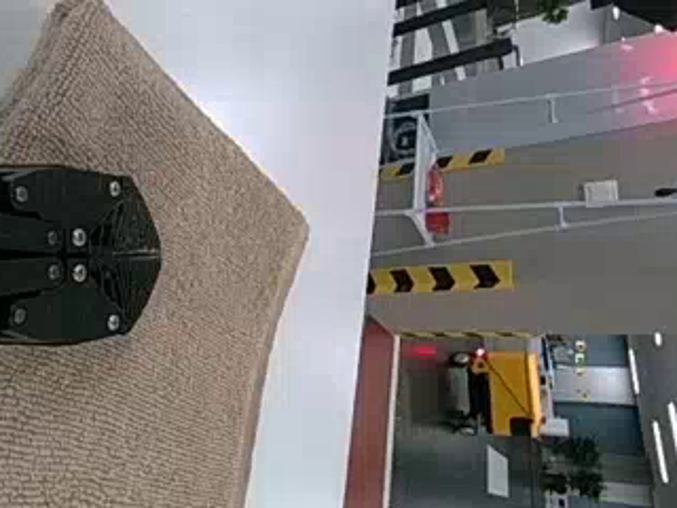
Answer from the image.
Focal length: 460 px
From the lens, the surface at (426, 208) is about 187.3 centimetres away.
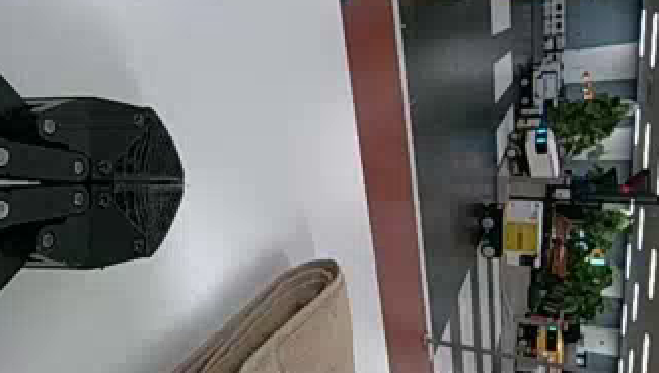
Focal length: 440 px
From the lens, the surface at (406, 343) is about 327.7 centimetres away.
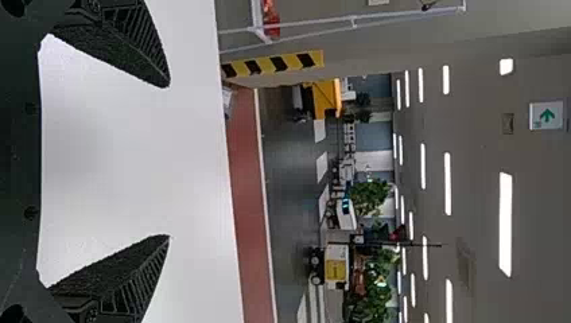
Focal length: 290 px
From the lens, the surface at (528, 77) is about 293.0 centimetres away.
